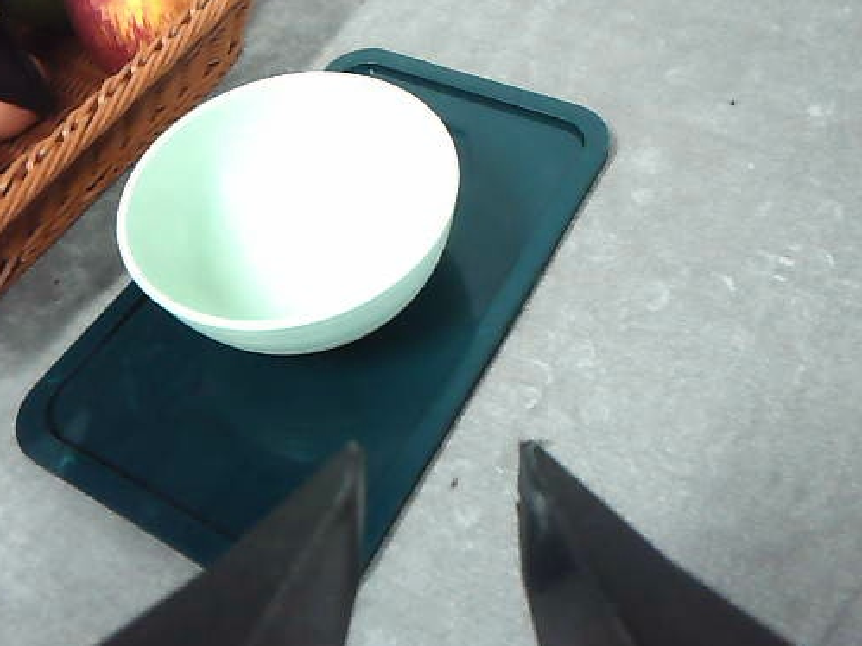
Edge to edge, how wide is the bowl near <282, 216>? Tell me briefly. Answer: About 5 inches, judging by the image.
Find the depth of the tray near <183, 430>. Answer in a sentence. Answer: I'd estimate 12 inches.
